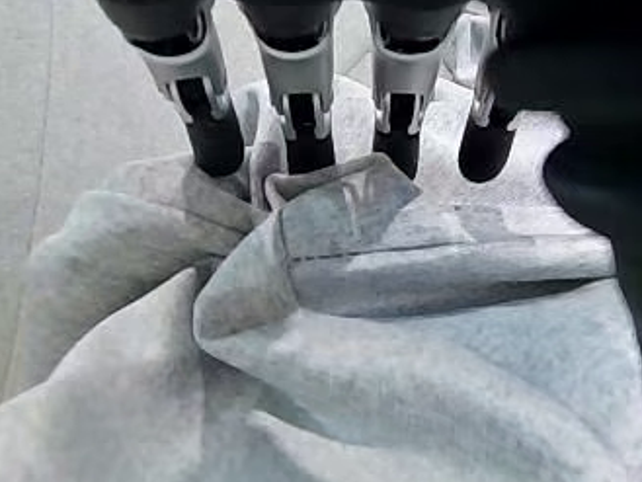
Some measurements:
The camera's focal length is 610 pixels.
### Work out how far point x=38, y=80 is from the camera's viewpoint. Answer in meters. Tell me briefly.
The distance from the camera to point x=38, y=80 is 0.280 m.

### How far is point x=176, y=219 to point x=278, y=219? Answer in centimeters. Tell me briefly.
Point x=176, y=219 and point x=278, y=219 are 2.7 cm apart.

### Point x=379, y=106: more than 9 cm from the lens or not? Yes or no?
yes

